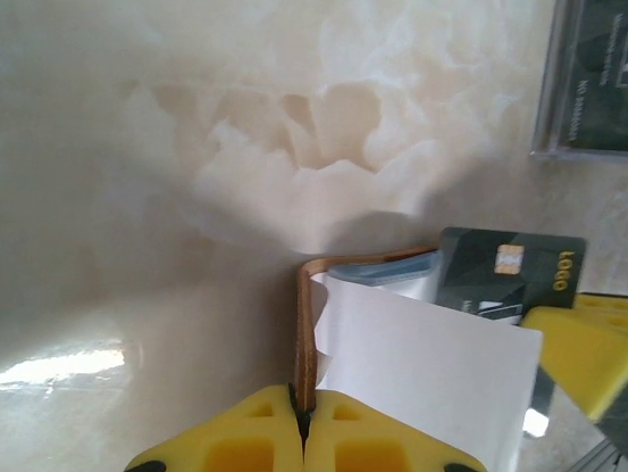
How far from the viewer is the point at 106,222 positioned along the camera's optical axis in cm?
10.1

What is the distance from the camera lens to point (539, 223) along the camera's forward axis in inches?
10.04

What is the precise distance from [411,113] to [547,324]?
9.3 cm

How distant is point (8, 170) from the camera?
86 millimetres

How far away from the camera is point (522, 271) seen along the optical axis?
0.170m

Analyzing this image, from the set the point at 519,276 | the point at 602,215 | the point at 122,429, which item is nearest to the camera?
the point at 122,429

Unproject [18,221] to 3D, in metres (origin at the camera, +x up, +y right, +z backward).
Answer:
(0.003, -0.061, -0.090)

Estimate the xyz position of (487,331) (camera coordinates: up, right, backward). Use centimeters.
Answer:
(-2.6, 4.7, -12.1)

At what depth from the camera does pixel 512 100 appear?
203mm

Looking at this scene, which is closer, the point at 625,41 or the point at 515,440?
the point at 515,440

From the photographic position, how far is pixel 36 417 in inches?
3.97

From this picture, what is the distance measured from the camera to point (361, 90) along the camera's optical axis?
0.143 meters

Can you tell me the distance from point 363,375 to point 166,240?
0.068 meters

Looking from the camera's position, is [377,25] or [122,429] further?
[377,25]

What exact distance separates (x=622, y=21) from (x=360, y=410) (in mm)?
217

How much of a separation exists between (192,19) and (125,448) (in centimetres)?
11.1

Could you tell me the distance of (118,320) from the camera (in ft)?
0.356

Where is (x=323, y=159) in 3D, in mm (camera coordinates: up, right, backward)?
(23, 3, -139)

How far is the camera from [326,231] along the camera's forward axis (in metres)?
0.147

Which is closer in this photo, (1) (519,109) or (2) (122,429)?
(2) (122,429)

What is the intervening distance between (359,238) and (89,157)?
0.092 meters

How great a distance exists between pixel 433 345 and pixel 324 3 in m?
0.100

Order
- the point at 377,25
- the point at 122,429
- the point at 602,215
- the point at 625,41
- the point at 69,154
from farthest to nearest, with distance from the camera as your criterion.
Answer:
the point at 602,215
the point at 625,41
the point at 377,25
the point at 122,429
the point at 69,154
